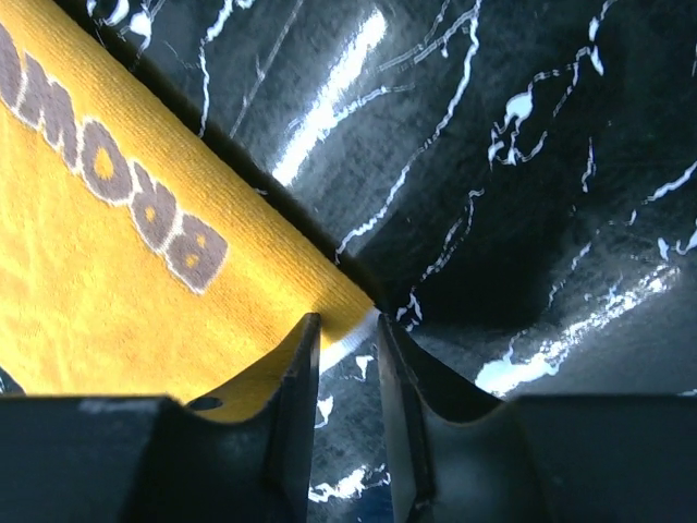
Prompt: What's the camera's distance to the towel at <98, 283> (cm)? Leave out the unit.
Response: 20.4

Prompt: Find the real distance, not the image one, between the towel at <98, 283> and the spot at <358, 461>. (in cm) Leave out the unit.
Response: 14.9

Prompt: Check whether the distance from the camera to the spot at <570, 253> is below 6 centimeters. True or false?
Response: False.

Prompt: Depth comparison between the spot at <180, 344> and the spot at <572, 80>: which is farther?
Response: spot at <180, 344>

